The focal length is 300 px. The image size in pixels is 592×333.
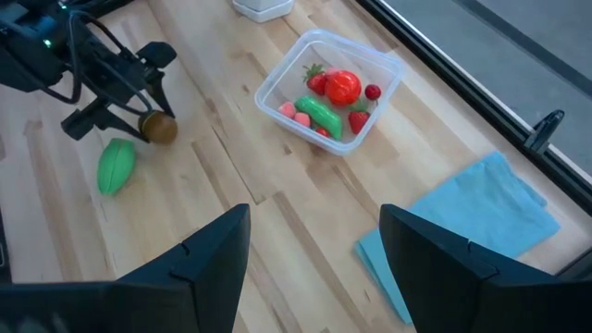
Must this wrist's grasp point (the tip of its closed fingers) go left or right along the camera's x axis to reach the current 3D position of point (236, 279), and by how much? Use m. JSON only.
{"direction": "left", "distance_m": 0.027}

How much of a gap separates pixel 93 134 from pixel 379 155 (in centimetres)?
48.7

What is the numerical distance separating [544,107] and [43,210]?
5.997 ft

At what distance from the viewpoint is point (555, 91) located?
1404mm

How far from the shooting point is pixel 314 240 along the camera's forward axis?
404 millimetres

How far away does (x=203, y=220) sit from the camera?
43.7cm

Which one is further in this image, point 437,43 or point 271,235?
point 437,43

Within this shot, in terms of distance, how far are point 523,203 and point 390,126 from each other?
198mm

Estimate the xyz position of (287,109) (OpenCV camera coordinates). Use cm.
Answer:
(-1.2, -8.6, 46.5)

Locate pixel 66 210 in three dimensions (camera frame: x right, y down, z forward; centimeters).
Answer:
(-36.1, 7.1, 47.1)

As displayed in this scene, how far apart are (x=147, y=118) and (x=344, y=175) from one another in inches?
12.11

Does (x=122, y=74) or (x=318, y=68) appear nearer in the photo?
(x=122, y=74)

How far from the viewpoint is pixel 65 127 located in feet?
1.231

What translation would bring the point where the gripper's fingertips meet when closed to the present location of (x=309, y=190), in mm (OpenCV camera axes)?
(10, 17, 327)

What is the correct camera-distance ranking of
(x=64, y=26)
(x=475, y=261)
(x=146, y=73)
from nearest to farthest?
1. (x=475, y=261)
2. (x=64, y=26)
3. (x=146, y=73)

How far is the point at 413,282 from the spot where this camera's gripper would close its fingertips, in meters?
0.036

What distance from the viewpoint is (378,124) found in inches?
18.45

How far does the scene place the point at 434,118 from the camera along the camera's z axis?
46.2 centimetres

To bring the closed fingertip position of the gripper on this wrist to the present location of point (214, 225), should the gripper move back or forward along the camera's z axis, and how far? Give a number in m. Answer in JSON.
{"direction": "back", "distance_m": 0.023}

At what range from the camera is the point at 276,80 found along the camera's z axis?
451mm

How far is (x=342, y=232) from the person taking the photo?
0.404 meters

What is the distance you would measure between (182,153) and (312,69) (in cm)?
24.8

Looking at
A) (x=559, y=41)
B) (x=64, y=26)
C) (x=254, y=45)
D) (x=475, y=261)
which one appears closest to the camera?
(x=475, y=261)

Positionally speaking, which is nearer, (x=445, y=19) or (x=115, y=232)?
(x=115, y=232)

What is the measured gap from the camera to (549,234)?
0.368 m

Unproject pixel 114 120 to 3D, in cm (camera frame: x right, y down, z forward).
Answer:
(-25.0, -6.2, 41.5)

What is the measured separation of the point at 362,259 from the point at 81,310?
0.375 metres
